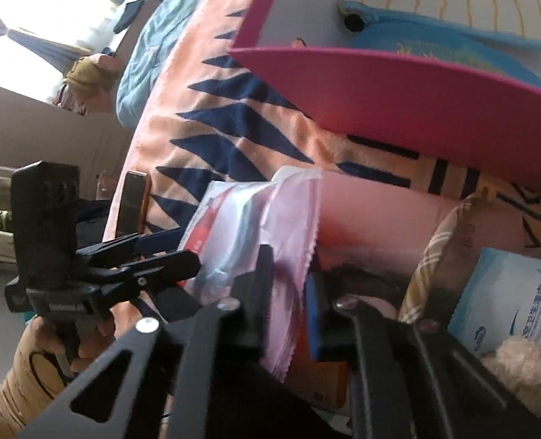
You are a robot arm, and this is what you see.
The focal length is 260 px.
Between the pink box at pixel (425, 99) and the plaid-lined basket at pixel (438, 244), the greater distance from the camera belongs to the plaid-lined basket.
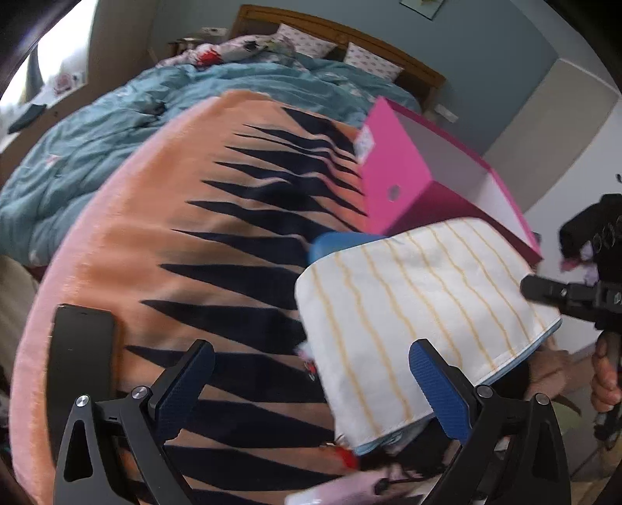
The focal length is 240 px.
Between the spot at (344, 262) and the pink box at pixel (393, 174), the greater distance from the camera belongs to the pink box at pixel (393, 174).
